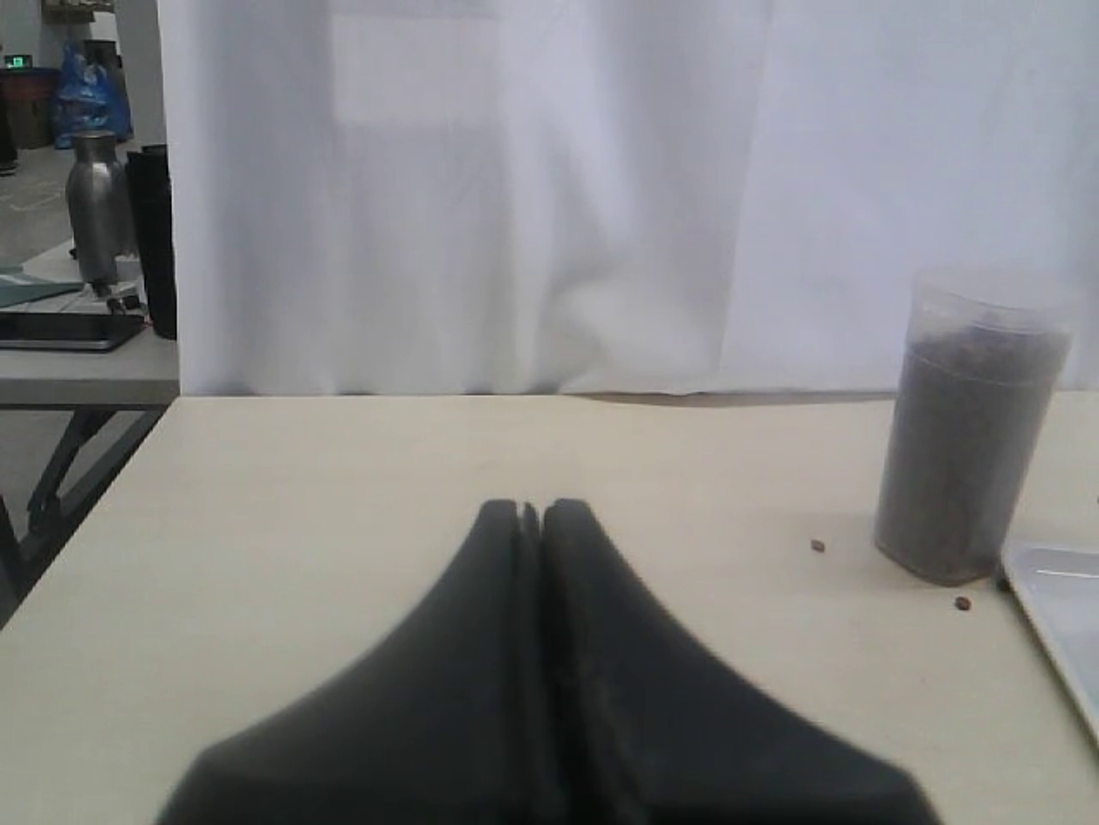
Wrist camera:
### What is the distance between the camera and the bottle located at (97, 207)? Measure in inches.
It's 40.8 inches away.

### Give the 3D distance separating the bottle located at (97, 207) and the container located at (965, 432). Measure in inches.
That's roughly 38.9 inches.

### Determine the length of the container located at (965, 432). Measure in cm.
It comes to about 18.7 centimeters.

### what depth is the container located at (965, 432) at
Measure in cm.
Maybe 46.8 centimeters.

